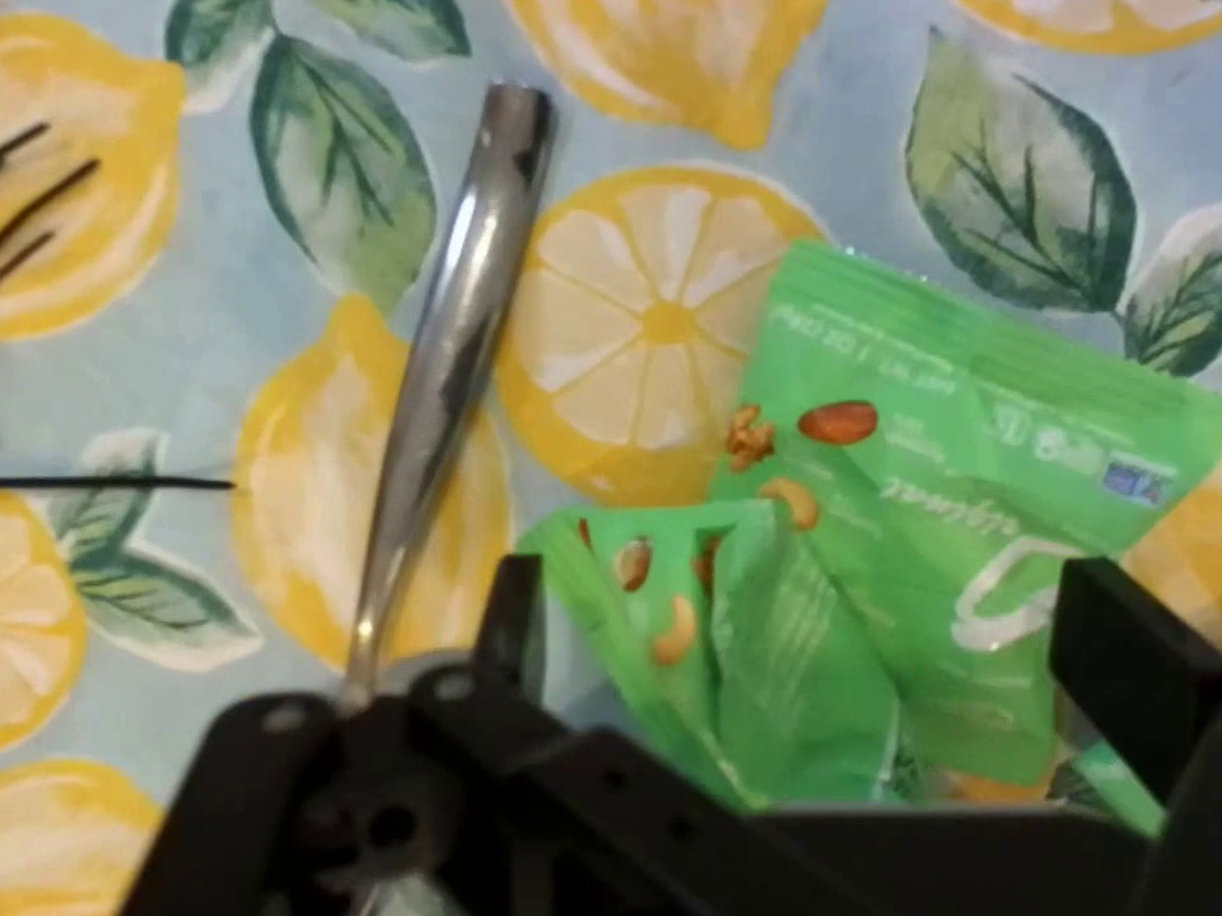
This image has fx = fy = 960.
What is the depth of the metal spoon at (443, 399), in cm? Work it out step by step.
Actual size ≈ 1.6 cm
Opposite edges: (400, 387), (474, 409)
Size in the image = √((474 - 400)² + (409 - 387)²) = 77 px
Depth = focal length × actual size / size in the image = 960 × 1.6 / 77 = 19.9 cm
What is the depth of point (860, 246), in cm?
19.5
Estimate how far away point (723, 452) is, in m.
0.194
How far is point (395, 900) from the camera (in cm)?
23.3
